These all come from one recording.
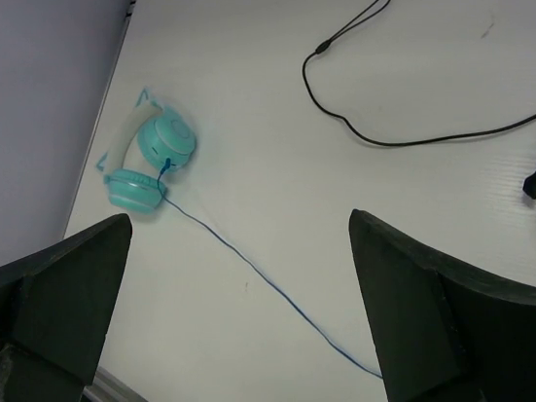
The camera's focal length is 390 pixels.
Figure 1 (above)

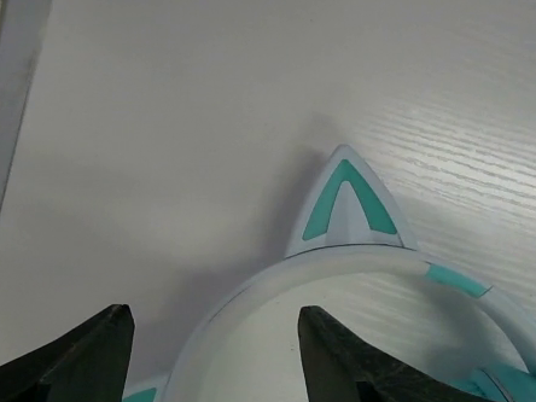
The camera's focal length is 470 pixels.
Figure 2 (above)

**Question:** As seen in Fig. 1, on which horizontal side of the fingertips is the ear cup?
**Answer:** left

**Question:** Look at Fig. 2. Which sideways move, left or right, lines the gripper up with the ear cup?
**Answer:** right

